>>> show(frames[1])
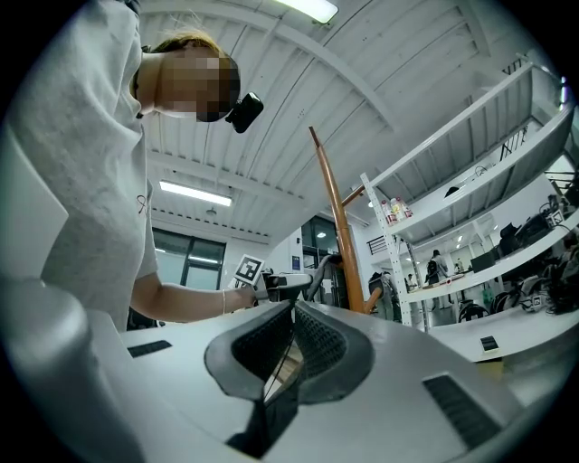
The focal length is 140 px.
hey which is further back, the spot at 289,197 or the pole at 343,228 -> The spot at 289,197 is the more distant one.
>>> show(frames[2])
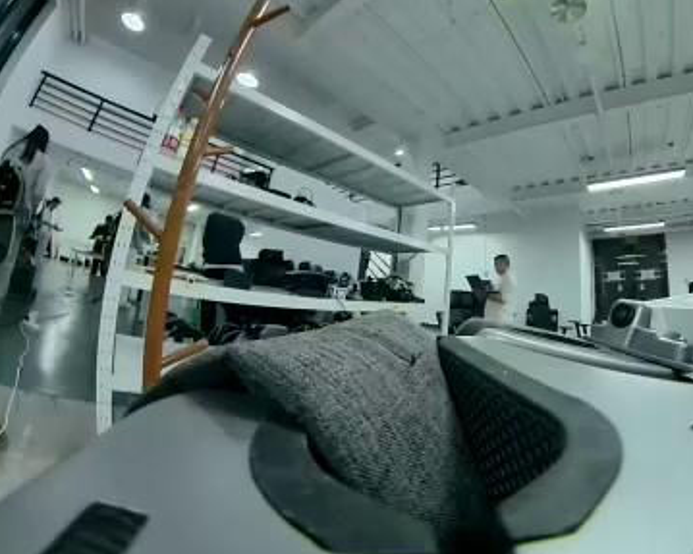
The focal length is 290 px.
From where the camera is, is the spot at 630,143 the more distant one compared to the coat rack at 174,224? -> yes
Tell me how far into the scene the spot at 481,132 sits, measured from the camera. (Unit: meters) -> Maybe 2.54 m.
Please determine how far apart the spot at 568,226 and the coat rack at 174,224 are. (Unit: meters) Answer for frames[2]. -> 5.47 m
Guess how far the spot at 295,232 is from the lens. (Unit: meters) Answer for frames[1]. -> Estimated at 4.85 m.
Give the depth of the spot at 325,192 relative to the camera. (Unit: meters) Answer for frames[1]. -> Looks like 2.23 m.
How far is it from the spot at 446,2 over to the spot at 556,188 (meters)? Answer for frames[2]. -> My estimate is 3.49 m.
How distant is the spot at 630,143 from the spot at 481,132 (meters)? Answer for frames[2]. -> Around 1.91 m.
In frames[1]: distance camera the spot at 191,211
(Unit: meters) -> It's roughly 2.88 m from the lens.
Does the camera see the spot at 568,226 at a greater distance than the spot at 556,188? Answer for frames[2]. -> yes
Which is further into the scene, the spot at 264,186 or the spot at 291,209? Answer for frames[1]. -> The spot at 291,209 is further away.
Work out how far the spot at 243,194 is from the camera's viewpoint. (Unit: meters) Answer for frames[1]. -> Roughly 2.53 m from the viewpoint.
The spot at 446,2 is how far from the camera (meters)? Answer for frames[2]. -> 1.25 m.
